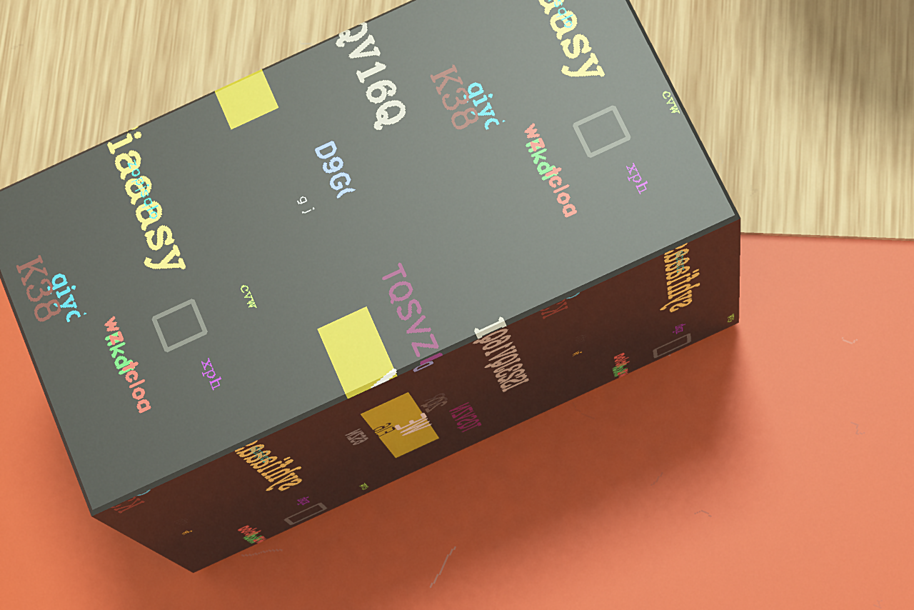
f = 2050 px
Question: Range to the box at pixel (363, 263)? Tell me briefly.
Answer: Depth: 37.6 centimeters.

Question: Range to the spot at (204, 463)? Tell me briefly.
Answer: Depth: 37.0 centimeters.

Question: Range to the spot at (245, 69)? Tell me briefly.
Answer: Depth: 47.2 centimeters.

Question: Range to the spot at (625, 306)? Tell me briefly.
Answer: Depth: 39.2 centimeters.

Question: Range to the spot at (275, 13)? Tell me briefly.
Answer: Depth: 47.5 centimeters.

